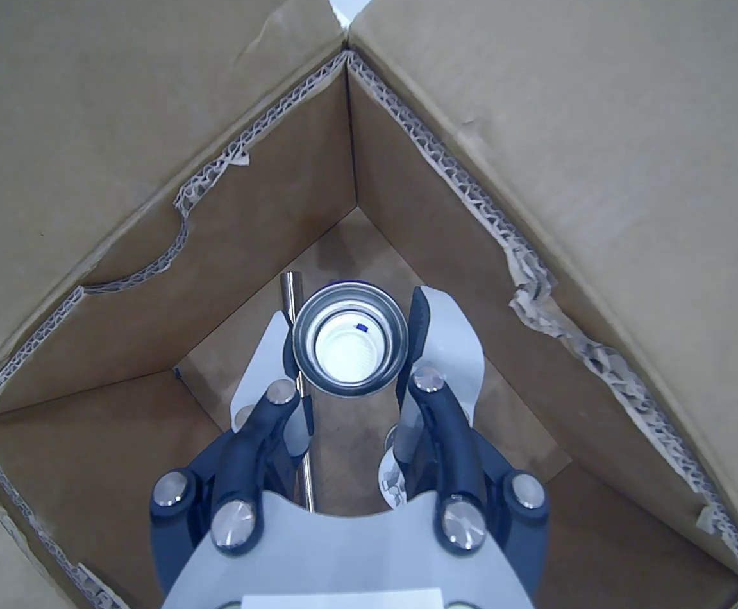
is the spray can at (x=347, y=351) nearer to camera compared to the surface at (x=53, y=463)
Yep
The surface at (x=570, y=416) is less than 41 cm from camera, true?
Yep
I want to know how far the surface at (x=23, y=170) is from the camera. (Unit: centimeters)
Around 8.5 cm
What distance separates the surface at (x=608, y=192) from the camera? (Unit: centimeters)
Around 10.2 cm
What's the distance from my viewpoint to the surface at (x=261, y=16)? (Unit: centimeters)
Around 9.4 cm
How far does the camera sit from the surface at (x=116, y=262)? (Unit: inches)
Around 4.8 in
